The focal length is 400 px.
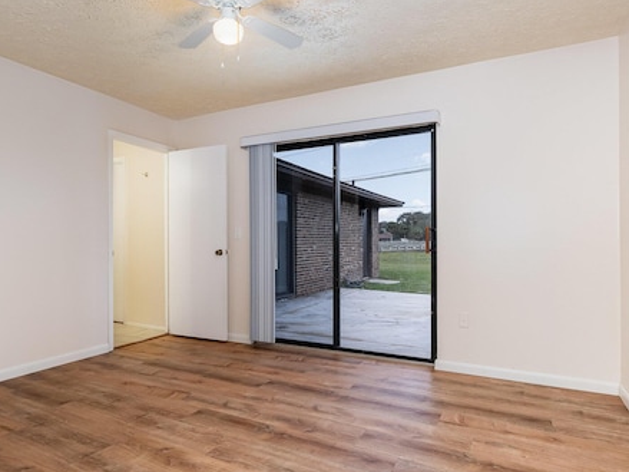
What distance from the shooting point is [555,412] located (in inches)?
104

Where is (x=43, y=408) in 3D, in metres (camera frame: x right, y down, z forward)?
(-1.77, 1.12, 2.48)

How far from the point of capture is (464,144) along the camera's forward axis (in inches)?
134

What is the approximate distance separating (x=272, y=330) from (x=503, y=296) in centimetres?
217

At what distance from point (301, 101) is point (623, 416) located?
349 cm

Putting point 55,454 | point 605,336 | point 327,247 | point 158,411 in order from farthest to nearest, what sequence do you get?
point 327,247 > point 605,336 > point 158,411 > point 55,454

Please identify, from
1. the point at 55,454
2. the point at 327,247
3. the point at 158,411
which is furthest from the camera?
the point at 327,247

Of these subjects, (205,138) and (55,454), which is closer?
(55,454)

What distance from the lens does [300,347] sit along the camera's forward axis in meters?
4.09

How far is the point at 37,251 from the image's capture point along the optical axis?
324 cm

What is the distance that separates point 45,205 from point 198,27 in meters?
2.06

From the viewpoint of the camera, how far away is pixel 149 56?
120 inches

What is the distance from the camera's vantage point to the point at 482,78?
11.0ft

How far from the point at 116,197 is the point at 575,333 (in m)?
5.07

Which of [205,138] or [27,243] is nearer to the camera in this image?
[27,243]

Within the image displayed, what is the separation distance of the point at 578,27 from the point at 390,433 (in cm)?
290

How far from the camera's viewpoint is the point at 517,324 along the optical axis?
3225mm

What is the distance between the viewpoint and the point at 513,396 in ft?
9.48

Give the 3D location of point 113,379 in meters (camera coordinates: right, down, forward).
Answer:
(-1.59, 1.13, 3.07)

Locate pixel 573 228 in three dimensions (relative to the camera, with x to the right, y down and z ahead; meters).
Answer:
(1.88, -0.05, 3.08)

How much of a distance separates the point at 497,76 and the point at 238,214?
273 centimetres

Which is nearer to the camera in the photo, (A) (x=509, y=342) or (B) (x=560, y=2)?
(B) (x=560, y=2)

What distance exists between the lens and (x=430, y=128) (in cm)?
357
